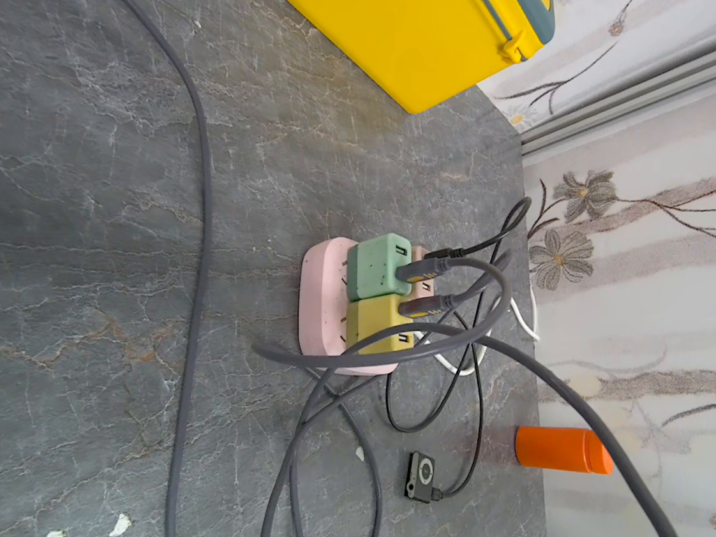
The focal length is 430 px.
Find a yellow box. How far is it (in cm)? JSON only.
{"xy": [433, 18], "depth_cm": 36.2}
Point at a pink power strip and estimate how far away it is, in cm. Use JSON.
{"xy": [323, 273], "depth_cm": 32.1}
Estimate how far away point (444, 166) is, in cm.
54.3
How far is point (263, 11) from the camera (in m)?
0.34
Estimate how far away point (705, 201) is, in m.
0.64
